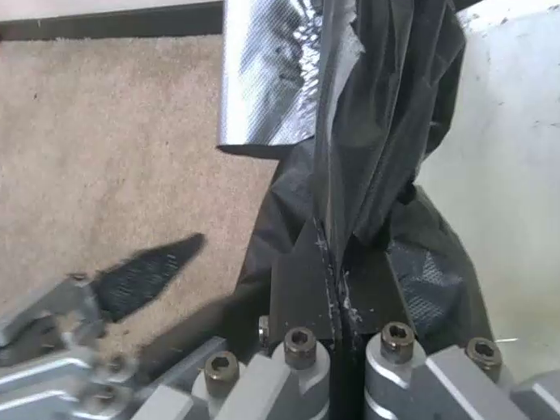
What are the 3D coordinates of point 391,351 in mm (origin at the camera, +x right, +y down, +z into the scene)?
(27, 25, 92)

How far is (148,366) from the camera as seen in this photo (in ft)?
0.45

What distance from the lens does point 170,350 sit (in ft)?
0.48

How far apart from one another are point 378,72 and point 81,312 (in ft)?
0.56

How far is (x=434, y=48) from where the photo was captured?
0.13 meters

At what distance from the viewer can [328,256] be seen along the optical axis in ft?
0.41

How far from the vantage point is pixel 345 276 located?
11.5 cm

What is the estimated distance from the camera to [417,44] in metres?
0.13

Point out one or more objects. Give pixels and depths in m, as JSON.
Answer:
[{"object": "bunched trash bag", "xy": [377, 108], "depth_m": 0.120}]

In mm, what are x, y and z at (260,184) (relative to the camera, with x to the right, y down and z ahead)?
(-30, -27, 592)

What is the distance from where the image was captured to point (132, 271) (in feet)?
0.72

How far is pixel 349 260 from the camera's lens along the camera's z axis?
0.12m
